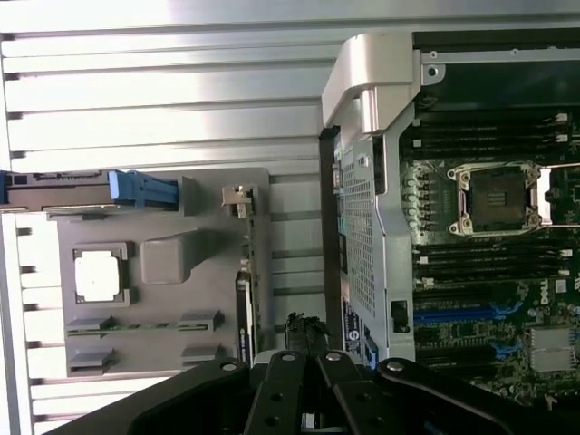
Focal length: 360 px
<question>distance camera the gpu located at (244, 313)
1) 29.7 centimetres 2) 135.9 centimetres 3) 63.5 centimetres</question>
<answer>1</answer>
<question>the depth at the point at (317, 273)?
1) 142.7 centimetres 2) 91.8 centimetres 3) 59.1 centimetres 4) 38.0 centimetres</question>
<answer>4</answer>
<question>Where along the depth axis is the point at (164, 159), counting from the camera?
1) 37.1 centimetres 2) 78.8 centimetres 3) 8.2 centimetres 4) 17.5 centimetres</question>
<answer>1</answer>
<question>I need the actual distance from the point at (49, 362) to the point at (540, 366), not the on-screen one.
1) 51.7 centimetres 2) 35.6 centimetres 3) 16.8 centimetres 4) 24.5 centimetres</question>
<answer>1</answer>
